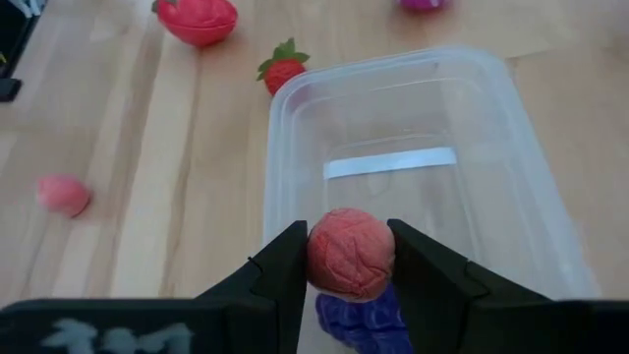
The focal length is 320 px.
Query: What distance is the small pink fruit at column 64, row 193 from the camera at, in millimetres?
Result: 225 millimetres.
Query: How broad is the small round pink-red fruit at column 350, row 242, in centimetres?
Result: 2.4 centimetres.
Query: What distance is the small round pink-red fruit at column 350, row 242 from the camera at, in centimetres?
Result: 8.8 centimetres.
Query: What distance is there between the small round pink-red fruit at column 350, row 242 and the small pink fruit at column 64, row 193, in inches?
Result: 9.2 inches.
